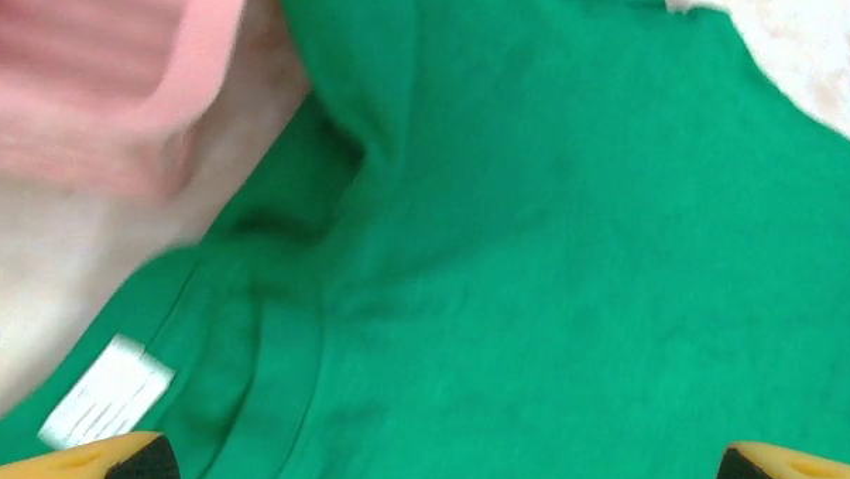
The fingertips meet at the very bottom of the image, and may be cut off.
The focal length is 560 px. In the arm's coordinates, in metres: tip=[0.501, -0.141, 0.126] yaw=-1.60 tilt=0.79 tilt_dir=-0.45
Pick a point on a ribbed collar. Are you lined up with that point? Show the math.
Ribbed collar: at (281, 400)
Where the gripper would land if lowered vertically: (328, 434)
Error right in the image ~ -0.015 m
Error up in the image ~ 0.012 m
Image right, in the arm's axes = (cos(yaw), sin(yaw)) = (cos(-1.60), sin(-1.60)) = (-0.029, -1.000)
Image up, in the arm's axes = (-sin(yaw), cos(yaw)) = (1.000, -0.029)
Move = error right * image right + error up * image up = -0.015 * (-0.029, -1.000) + 0.012 * (1.000, -0.029) = (0.012, 0.015) m
New position = tip + move = (0.501, -0.141) + (0.012, 0.015) = (0.513, -0.126) m
Length of the move = sqrt(0.012**2 + 0.015**2) = 0.019 m
Lined up (within 0.02 m)? 0.019 < 0.02, so yes
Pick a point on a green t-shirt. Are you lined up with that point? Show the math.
Green t-shirt: at (564, 271)
Where the gripper would land if lowered vertically: (328, 434)
Error right in the image ~ 0.093 m
Error up in the image ~ 0.064 m
Image right, in the arm's axes = (cos(yaw), sin(yaw)) = (cos(-1.60), sin(-1.60)) = (-0.029, -1.000)
Image up, in the arm's axes = (-sin(yaw), cos(yaw)) = (1.000, -0.029)
Move = error right * image right + error up * image up = 0.093 * (-0.029, -1.000) + 0.064 * (1.000, -0.029) = (0.061, -0.095) m
New position = tip + move = (0.501, -0.141) + (0.061, -0.095) = (0.562, -0.236) m
Length of the move = sqrt(0.061**2 + (-0.095)**2) = 0.113 m
Lined up (within 0.02 m)? 0.113 >= 0.02, so no
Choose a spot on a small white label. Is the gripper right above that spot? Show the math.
Small white label: at (103, 394)
Where the gripper would land if lowered vertically: (328, 434)
Error right in the image ~ -0.068 m
Error up in the image ~ 0.012 m
Image right, in the arm's axes = (cos(yaw), sin(yaw)) = (cos(-1.60), sin(-1.60)) = (-0.029, -1.000)
Image up, in the arm's axes = (-sin(yaw), cos(yaw)) = (1.000, -0.029)
Move = error right * image right + error up * image up = -0.068 * (-0.029, -1.000) + 0.012 * (1.000, -0.029) = (0.014, 0.068) m
New position = tip + move = (0.501, -0.141) + (0.014, 0.068) = (0.515, -0.073) m
Length of the move = sqrt(0.014**2 + 0.068**2) = 0.069 m
Lined up (within 0.02 m)? 0.069 >= 0.02, so no
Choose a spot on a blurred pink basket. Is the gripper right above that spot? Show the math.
Blurred pink basket: at (112, 47)
Where the gripper would land if lowered vertically: (328, 434)
Error right in the image ~ -0.082 m
Error up in the image ~ 0.129 m
Image right, in the arm's axes = (cos(yaw), sin(yaw)) = (cos(-1.60), sin(-1.60)) = (-0.029, -1.000)
Image up, in the arm's axes = (-sin(yaw), cos(yaw)) = (1.000, -0.029)
Move = error right * image right + error up * image up = -0.082 * (-0.029, -1.000) + 0.129 * (1.000, -0.029) = (0.131, 0.078) m
New position = tip + move = (0.501, -0.141) + (0.131, 0.078) = (0.632, -0.063) m
Length of the move = sqrt(0.131**2 + 0.078**2) = 0.152 m
Lined up (within 0.02 m)? 0.152 >= 0.02, so no
